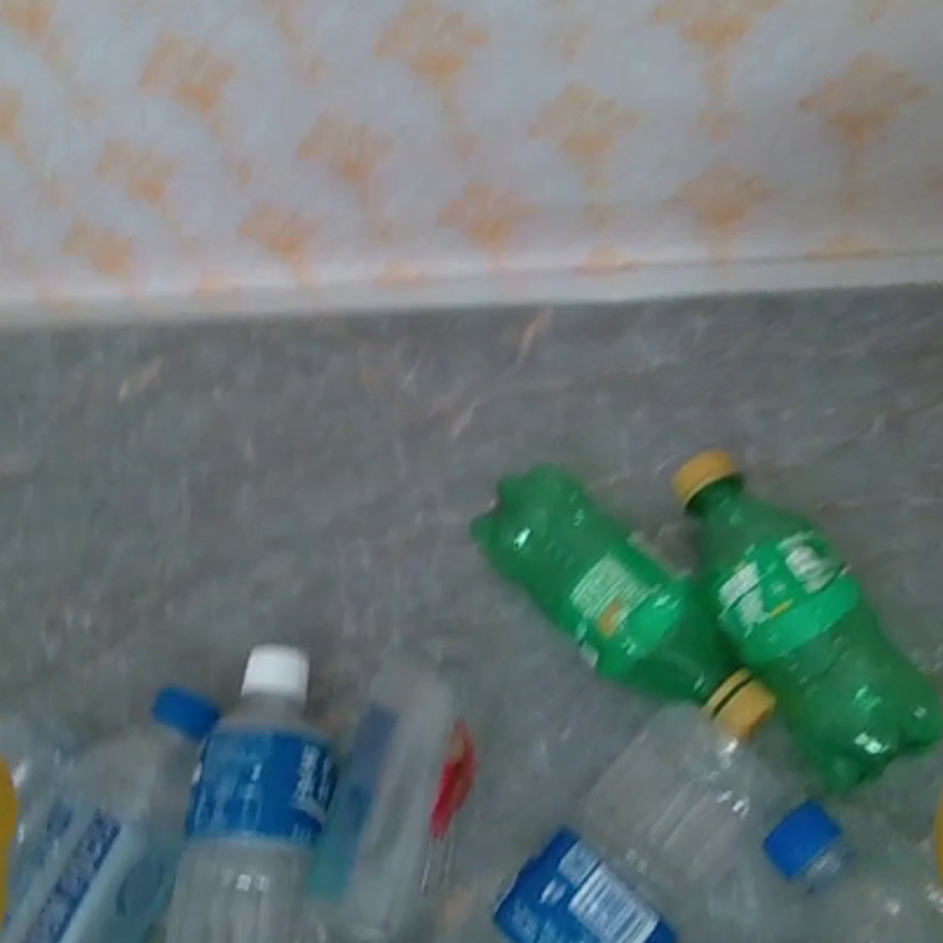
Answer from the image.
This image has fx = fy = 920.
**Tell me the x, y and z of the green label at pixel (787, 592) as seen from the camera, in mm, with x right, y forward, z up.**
(132, 389, -59)

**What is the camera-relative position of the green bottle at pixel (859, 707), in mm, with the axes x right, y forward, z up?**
(154, 367, -102)

